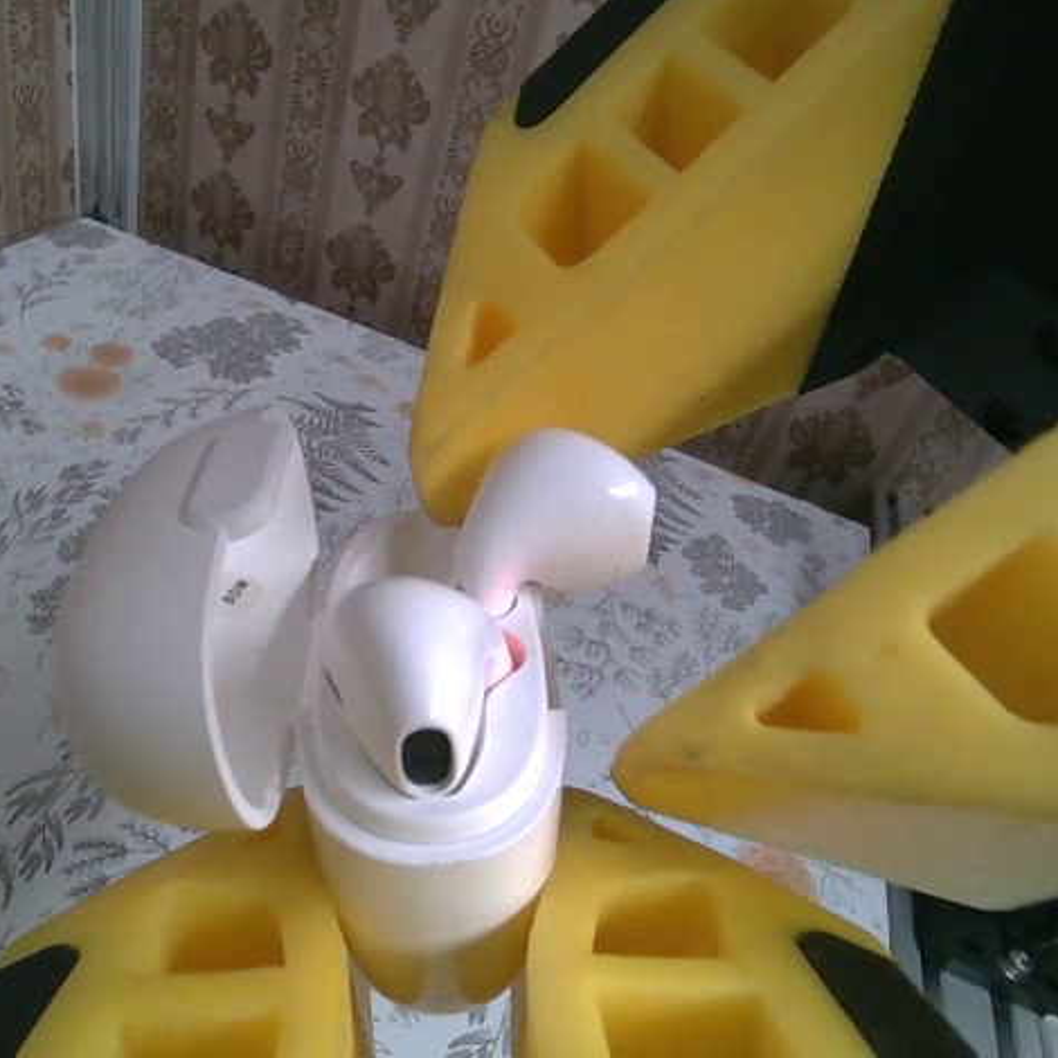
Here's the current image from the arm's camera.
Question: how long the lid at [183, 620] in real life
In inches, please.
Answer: 1.2 in

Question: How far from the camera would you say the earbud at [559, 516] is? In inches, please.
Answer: 3.0 in

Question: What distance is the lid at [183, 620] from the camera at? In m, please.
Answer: 0.057 m

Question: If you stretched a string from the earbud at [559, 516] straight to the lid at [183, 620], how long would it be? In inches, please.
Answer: 1.3 in

